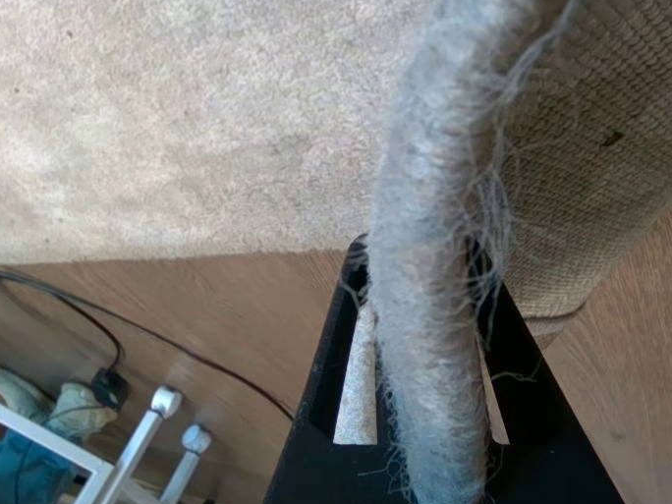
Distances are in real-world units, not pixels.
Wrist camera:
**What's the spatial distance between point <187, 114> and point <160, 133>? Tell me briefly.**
Estimated: 3.9 cm.

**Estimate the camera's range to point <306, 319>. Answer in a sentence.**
Its depth is about 64.0 cm.

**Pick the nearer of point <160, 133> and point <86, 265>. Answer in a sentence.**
Point <160, 133> is the nearer one.

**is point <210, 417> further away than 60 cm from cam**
Yes

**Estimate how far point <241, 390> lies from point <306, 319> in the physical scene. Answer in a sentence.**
It comes to 29.1 cm.

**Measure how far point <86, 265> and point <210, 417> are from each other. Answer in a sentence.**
It's about 41.5 cm.

